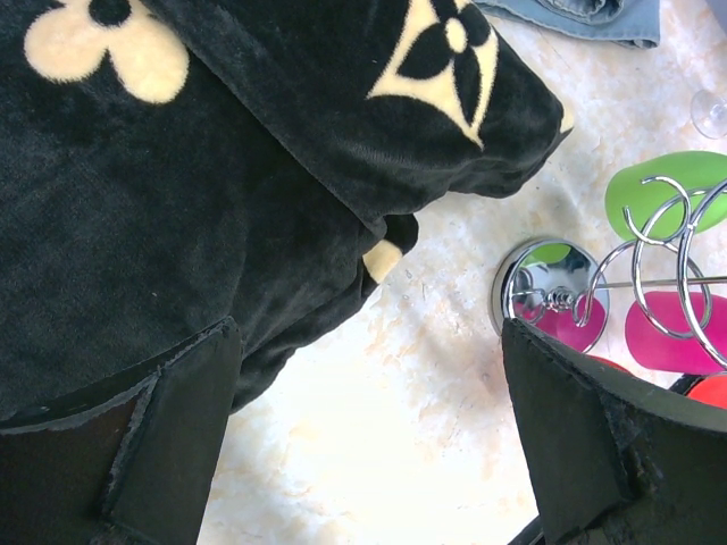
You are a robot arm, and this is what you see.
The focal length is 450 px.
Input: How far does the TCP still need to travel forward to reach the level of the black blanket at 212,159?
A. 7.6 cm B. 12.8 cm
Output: B
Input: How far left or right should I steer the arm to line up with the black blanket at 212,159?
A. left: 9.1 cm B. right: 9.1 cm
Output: A
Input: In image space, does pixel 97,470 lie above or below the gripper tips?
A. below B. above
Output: A
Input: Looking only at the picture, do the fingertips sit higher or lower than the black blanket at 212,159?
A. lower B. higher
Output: A
